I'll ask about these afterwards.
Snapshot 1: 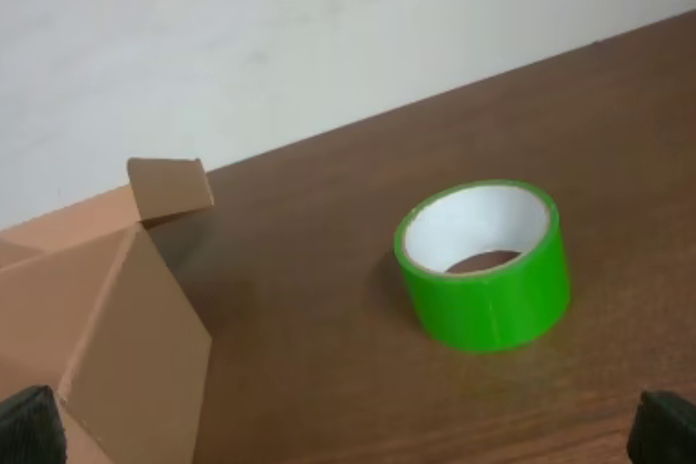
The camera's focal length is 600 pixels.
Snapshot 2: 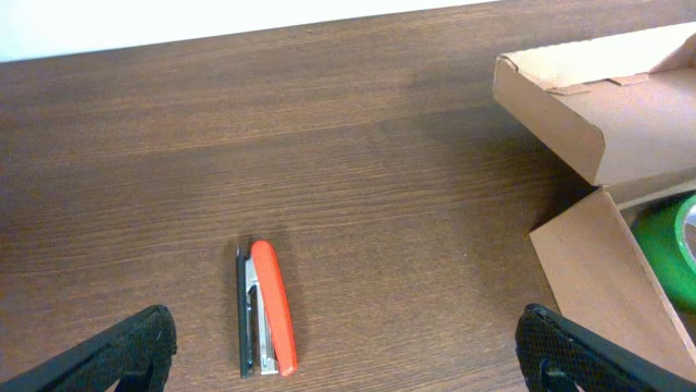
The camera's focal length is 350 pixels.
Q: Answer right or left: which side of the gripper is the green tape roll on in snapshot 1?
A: right
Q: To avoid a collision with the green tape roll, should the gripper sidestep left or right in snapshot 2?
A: left
